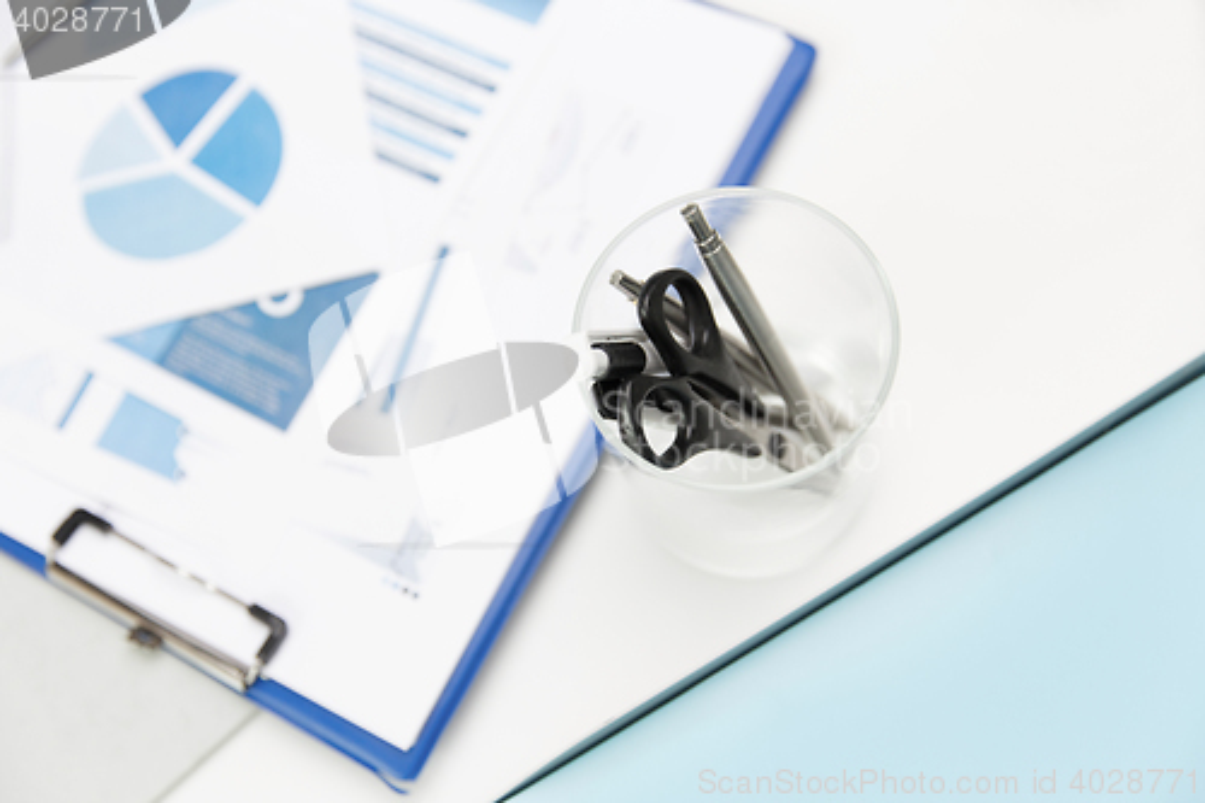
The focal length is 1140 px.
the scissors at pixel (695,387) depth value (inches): 11.9
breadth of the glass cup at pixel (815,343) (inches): 3.6
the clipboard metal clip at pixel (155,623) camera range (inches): 14.0
